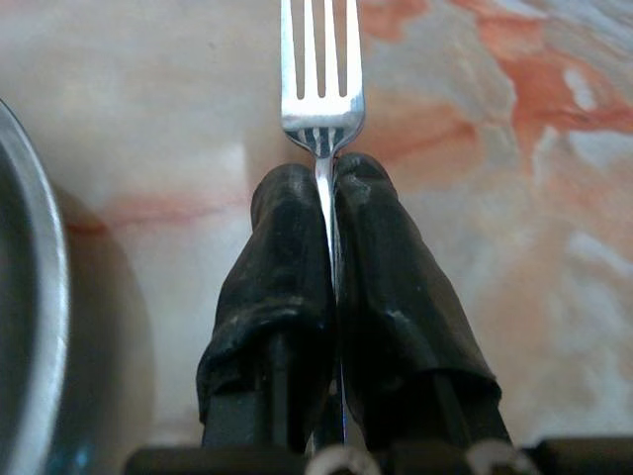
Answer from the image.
measured depth of the silver fork at <322, 113>: 4 in
